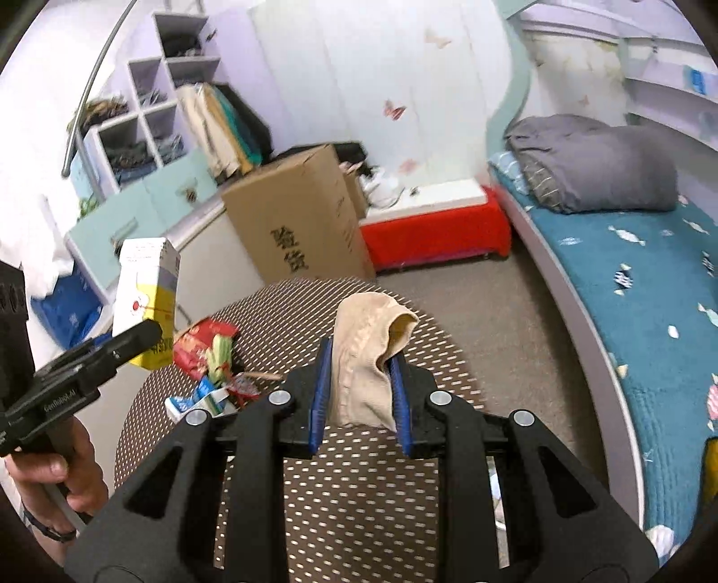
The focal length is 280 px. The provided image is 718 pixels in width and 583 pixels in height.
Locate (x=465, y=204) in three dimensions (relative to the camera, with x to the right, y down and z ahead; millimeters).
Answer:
(539, -369, 1326)

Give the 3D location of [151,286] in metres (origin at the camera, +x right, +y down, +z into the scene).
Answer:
(-0.142, 0.007, 0.147)

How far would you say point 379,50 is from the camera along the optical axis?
114.4cm

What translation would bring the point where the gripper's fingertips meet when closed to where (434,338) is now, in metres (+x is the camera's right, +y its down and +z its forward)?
(0.086, 0.038, 0.186)

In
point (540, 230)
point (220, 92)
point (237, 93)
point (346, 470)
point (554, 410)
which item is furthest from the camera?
point (237, 93)

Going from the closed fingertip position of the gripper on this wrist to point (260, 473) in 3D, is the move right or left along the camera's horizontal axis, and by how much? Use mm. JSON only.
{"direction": "left", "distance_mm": 23}

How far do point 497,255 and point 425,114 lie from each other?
36.22 inches

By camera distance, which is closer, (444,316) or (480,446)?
(480,446)

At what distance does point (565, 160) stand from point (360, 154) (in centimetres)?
105.0

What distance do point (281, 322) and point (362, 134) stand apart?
139.3cm

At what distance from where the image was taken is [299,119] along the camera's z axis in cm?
145.0

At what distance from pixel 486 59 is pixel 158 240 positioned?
1.699 metres

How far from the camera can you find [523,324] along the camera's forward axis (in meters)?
1.070

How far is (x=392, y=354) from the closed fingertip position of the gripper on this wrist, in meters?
0.032

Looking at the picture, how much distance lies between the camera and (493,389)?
0.893 metres

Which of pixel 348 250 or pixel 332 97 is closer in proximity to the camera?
pixel 348 250

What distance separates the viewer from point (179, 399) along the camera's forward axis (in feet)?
0.951

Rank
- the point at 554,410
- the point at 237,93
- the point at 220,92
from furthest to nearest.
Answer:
the point at 237,93 > the point at 220,92 > the point at 554,410

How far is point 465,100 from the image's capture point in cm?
124.5

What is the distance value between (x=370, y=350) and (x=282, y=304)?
40.0cm

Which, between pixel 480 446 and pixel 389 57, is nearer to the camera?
pixel 480 446

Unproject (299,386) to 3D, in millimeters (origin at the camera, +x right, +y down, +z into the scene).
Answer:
(-20, 36, 84)

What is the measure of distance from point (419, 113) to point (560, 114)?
877mm

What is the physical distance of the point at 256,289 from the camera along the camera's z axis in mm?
1259

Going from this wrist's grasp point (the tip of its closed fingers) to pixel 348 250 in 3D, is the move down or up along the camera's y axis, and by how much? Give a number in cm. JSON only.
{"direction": "up", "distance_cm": 14.7}

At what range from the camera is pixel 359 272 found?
1.286 meters

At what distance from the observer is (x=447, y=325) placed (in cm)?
122.5
